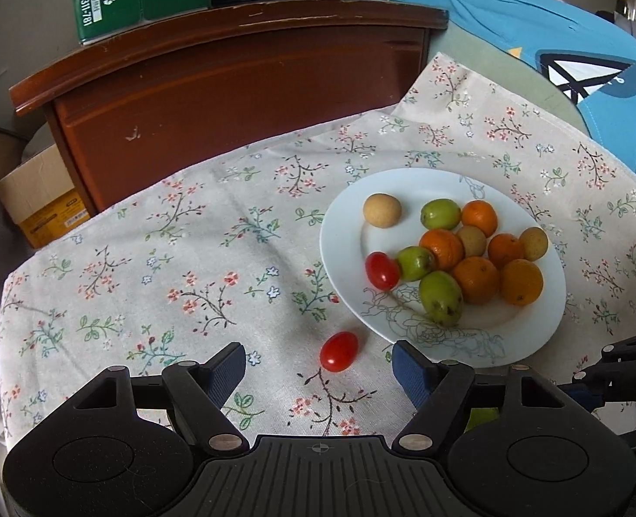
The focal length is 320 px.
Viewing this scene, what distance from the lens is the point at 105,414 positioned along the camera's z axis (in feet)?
0.201

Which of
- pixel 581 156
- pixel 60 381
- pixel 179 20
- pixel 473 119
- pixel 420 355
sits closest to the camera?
pixel 420 355

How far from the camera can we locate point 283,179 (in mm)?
306

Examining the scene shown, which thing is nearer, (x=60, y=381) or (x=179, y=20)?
(x=60, y=381)

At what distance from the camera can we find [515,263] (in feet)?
0.651

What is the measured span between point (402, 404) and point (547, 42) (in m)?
0.392

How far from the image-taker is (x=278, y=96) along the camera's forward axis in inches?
12.43

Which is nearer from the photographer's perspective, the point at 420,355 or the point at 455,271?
the point at 420,355

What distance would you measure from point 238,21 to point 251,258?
208 mm

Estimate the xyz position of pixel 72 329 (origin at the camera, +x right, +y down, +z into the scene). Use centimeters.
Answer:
(-19.3, 5.4, 19.7)

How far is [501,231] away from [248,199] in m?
0.234

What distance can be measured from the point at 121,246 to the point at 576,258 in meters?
0.430

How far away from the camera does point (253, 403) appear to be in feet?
0.566

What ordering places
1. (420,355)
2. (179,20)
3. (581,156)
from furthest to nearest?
(581,156)
(179,20)
(420,355)

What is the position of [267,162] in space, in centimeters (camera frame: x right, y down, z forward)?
(-5.1, -9.7, 31.5)

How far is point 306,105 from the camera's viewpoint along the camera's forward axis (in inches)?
13.45

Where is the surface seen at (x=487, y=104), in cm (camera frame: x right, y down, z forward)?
(21.0, -19.3, 33.1)

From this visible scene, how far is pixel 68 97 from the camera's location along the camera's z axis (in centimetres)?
18.9

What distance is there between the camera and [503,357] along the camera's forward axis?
0.171 metres

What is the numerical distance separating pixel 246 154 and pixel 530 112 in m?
0.325

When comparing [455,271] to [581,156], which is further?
[581,156]

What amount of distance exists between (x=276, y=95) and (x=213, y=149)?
88 millimetres

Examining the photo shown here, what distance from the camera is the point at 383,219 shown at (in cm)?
24.9
